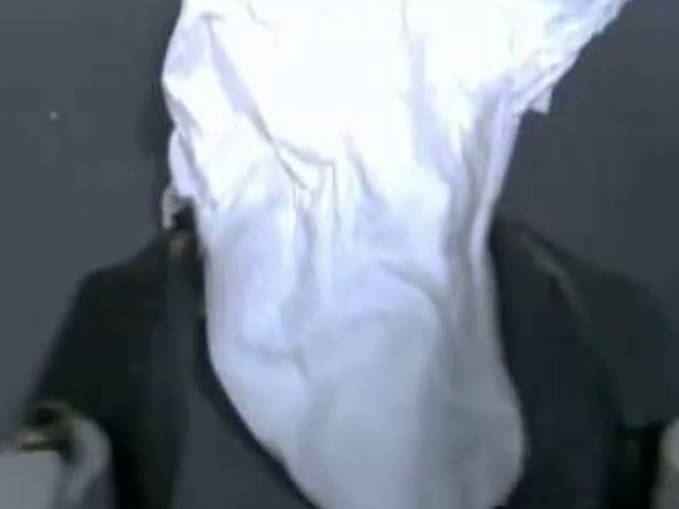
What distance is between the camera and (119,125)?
14.3 cm

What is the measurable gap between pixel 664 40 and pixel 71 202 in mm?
133

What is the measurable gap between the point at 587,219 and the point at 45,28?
0.371ft

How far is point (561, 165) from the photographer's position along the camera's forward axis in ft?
0.496

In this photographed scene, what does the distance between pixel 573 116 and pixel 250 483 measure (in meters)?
0.090

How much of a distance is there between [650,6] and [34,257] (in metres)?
0.144

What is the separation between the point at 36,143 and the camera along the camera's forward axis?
13.8 cm

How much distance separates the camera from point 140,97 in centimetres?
14.7

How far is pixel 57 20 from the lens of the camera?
155 millimetres

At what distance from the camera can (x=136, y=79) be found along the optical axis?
150 millimetres

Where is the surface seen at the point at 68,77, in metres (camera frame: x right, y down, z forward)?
(-0.054, -0.027, 0.148)

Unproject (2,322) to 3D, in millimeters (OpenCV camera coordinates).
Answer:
(-55, 8, 119)

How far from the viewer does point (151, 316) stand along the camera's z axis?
100 millimetres

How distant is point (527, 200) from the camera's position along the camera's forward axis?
0.477 feet

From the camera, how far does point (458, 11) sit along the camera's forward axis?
141 millimetres

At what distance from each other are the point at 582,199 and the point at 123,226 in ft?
0.284

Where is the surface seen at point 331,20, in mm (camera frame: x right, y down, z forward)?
(-2, -33, 140)
